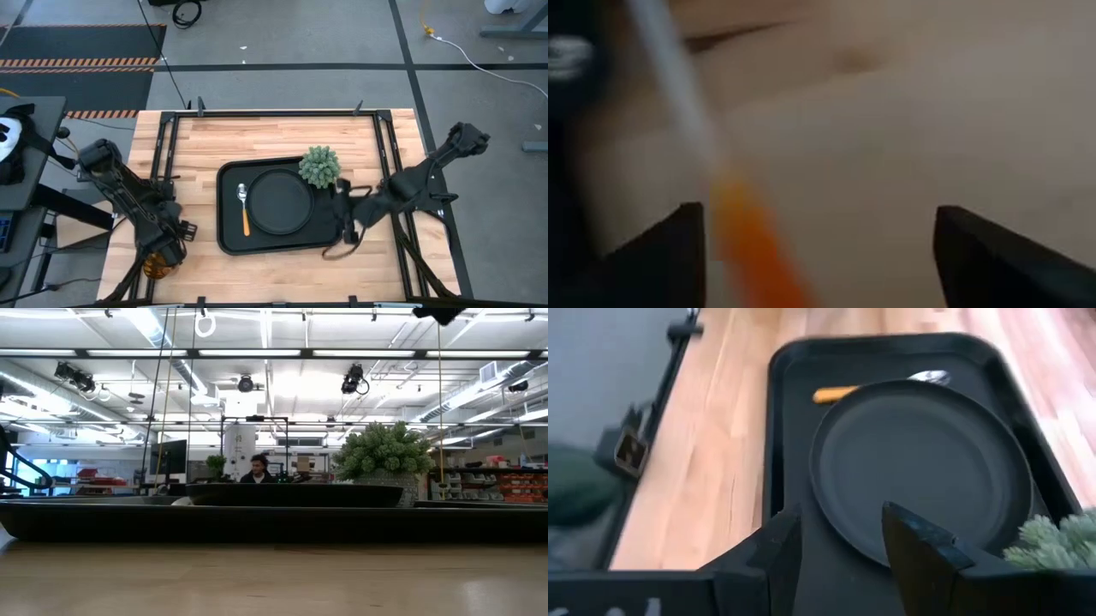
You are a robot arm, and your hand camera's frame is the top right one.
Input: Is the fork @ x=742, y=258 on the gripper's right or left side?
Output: It's left for the fork @ x=742, y=258.
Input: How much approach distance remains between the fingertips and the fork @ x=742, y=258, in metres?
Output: Roughly 0.032 m.
